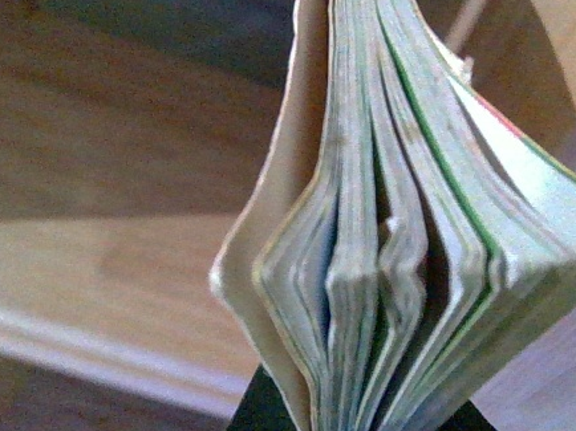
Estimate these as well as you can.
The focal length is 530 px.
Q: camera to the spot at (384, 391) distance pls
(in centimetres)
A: 7.2 cm.
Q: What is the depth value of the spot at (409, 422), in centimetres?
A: 7.0 cm.
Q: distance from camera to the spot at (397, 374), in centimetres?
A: 7.1 cm.
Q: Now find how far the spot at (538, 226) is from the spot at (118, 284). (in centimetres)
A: 28.4 cm.
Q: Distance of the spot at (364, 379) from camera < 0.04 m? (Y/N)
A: N.
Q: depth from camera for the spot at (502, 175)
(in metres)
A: 0.071 m.
